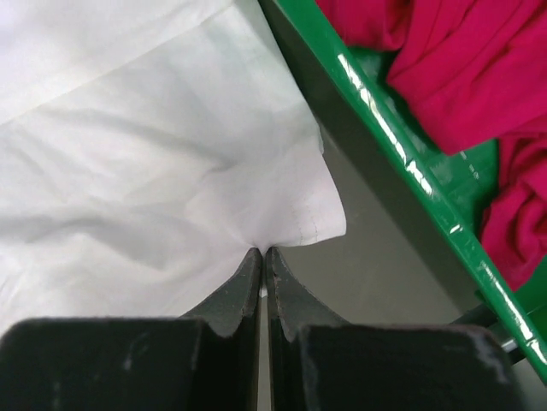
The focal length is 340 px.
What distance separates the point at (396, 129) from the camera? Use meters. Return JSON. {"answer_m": 0.150}
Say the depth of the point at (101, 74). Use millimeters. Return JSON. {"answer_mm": 198}
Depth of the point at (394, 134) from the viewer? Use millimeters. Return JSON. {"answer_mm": 150}
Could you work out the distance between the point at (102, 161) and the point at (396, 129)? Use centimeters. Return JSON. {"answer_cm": 17.6}
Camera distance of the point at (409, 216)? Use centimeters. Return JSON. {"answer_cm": 22.6}
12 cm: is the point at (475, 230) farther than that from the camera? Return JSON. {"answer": true}
